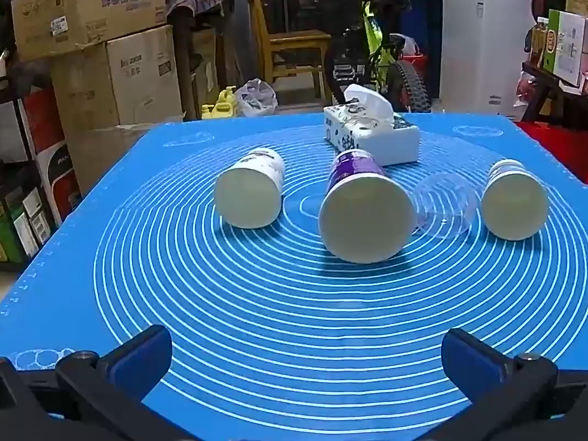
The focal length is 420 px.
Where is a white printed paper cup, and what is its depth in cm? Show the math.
Position in the image: (248, 188)
Edge pixels: (215, 184), (282, 190)
Apparent span = √((282 − 215)² + (190 − 184)²) = 67 px
True span ≈ 6.5 cm
Depth = focal length × true span / apparent span = 420 × 6.5 / 67 = 40.7 cm
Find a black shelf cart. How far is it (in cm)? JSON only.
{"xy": [11, 88], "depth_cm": 89.7}
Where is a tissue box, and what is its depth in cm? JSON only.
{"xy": [392, 143], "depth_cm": 50.5}
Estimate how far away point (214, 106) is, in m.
1.638
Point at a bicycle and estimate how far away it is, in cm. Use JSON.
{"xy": [352, 9], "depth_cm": 158.1}
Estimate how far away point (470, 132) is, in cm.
63.5
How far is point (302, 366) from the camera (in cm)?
26.7
